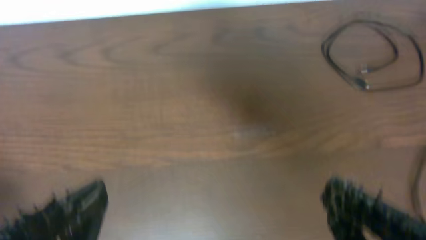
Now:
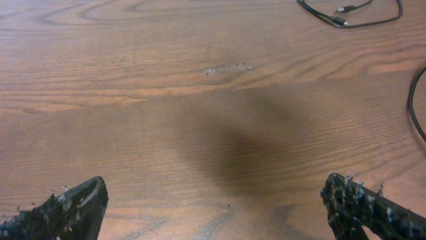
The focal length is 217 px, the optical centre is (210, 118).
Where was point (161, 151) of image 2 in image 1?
[193, 218]
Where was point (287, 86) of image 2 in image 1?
[306, 156]
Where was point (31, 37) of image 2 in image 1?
[57, 80]
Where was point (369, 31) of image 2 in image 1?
[388, 96]
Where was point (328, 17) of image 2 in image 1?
[350, 77]
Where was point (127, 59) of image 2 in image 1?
[155, 114]
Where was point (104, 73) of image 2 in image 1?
[134, 130]
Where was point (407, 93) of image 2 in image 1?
[415, 170]
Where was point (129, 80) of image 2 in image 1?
[159, 140]
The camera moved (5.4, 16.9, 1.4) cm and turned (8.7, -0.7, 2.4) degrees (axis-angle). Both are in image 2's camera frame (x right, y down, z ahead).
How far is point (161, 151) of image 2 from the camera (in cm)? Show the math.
Match in image 1: (193, 218)
Lens distortion: small
Corrected for the turn = (193, 218) rotated by (-8.7, 0.7, -2.4) degrees = (200, 262)
Shift in y = 262 - 151 = 111 px
Pixels from centre = 262 - 118 = 144 px
Depth = (focal length * move down - pixels from centre * move ahead) / shift = (217 * 16.9 - 144 * 1.4) / 111 = (3667.3 - 201.6) / 111 = 3465.7 / 111 = 31.2 cm
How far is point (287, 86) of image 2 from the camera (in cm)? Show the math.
Match in image 1: (306, 156)
Lens distortion: small
Corrected for the turn = (306, 156) rotated by (-8.7, 0.7, -2.4) degrees = (315, 187)
Shift in y = 187 - 86 = 101 px
Pixels from centre = 187 - 118 = 69 px
Depth = (focal length * move down - pixels from centre * move ahead) / shift = (217 * 16.9 - 69 * 1.4) / 101 = (3667.3 - 96.6) / 101 = 3570.7 / 101 = 35.4 cm
